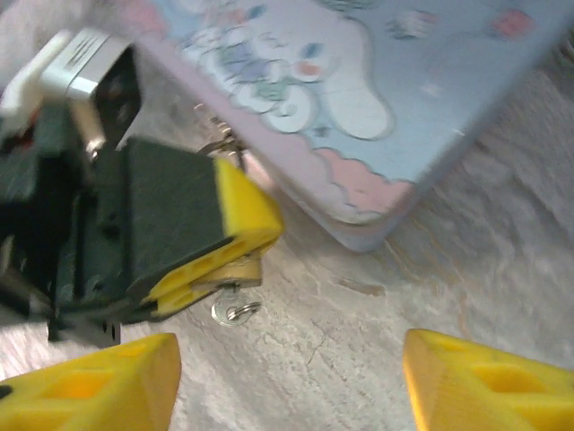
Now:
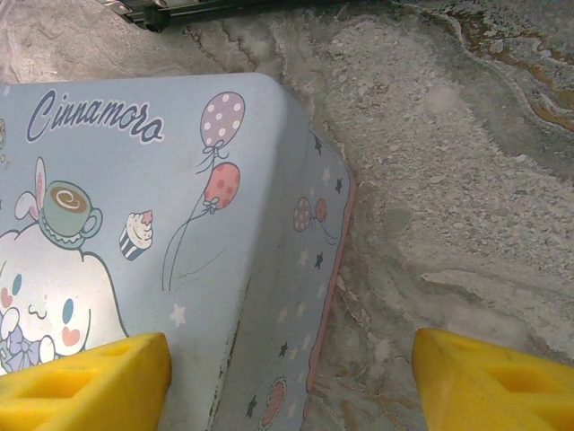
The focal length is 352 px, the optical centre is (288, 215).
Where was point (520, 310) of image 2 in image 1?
[512, 160]
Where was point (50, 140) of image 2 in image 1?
out of view
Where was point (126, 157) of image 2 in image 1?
out of view
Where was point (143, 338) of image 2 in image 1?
on the gripper
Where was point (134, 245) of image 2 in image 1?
out of view
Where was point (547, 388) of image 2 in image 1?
on the gripper
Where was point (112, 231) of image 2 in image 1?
out of view
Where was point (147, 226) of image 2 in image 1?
out of view
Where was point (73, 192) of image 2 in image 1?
out of view
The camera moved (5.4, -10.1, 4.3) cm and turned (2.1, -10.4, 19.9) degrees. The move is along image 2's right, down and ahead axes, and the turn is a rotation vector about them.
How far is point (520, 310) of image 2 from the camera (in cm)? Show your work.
Match in image 1: (512, 160)
Lens distortion: small
Corrected for the turn = (512, 160) rotated by (-2.1, 10.4, -19.9) degrees = (574, 72)
Parallax in y = 72 - 310 = -238 px
Pixels from centre = 72 - 215 = -143 px
Depth = (focal length * move down - pixels from centre * move ahead) / parallax = (352 * (-10.1) - (-143) * 4.3) / (-238) = (-3555.2 - (-614.9)) / (-238) = -2940.3 / (-238) = 12.4 cm
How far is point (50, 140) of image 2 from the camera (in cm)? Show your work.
Match in image 1: out of view, so can't triangulate
Depth by eye ~ 13.9 cm
